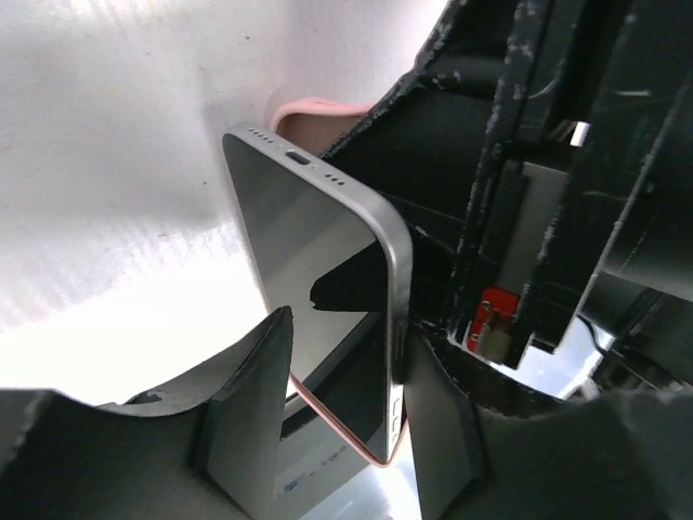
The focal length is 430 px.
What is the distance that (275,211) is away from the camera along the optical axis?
0.134m

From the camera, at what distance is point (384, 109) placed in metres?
0.113

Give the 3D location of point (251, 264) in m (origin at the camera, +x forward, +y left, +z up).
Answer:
(0.165, 0.038, 0.001)

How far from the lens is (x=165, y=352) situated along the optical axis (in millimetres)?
165

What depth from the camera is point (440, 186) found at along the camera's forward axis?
11.2 cm

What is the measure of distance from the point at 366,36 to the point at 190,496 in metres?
0.135

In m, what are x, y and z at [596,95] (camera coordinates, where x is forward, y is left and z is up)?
(0.074, -0.044, 0.030)

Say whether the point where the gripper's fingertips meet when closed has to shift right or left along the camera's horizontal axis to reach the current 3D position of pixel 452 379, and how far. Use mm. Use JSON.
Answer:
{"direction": "right", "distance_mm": 22}

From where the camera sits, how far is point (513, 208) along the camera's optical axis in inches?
3.54

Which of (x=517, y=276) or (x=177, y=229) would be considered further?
(x=177, y=229)

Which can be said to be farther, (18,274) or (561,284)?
(18,274)

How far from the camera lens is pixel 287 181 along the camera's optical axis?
0.121 metres

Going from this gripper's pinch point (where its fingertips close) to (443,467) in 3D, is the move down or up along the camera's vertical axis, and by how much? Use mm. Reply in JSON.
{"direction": "down", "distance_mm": 20}

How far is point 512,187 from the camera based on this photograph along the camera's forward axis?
8.8cm

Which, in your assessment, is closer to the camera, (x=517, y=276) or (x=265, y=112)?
(x=517, y=276)

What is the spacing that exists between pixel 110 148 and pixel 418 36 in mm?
108

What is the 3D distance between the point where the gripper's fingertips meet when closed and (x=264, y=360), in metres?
0.053

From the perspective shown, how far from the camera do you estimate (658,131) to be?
2.61 inches

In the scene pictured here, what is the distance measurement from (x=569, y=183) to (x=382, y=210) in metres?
0.047

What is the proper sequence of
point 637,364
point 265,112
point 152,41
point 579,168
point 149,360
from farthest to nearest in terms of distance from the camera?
point 637,364 → point 149,360 → point 265,112 → point 152,41 → point 579,168

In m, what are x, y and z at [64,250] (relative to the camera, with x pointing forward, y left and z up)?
(0.120, 0.081, 0.005)

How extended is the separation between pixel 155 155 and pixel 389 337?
8.7cm

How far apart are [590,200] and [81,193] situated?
0.403 feet

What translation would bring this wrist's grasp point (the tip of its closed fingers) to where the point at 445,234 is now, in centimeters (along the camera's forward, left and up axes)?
(-3.4, -2.8, 2.6)

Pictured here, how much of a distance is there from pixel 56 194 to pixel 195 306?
6.3 cm

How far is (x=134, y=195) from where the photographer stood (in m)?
0.123

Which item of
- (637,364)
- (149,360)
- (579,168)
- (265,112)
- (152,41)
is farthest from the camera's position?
(637,364)
